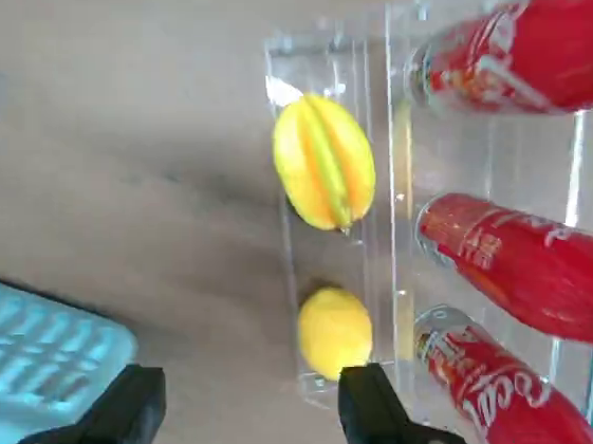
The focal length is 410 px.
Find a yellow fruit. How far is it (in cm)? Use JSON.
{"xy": [336, 333], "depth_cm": 33.8}
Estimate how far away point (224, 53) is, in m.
0.318
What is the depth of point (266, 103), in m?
0.332
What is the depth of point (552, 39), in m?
0.151
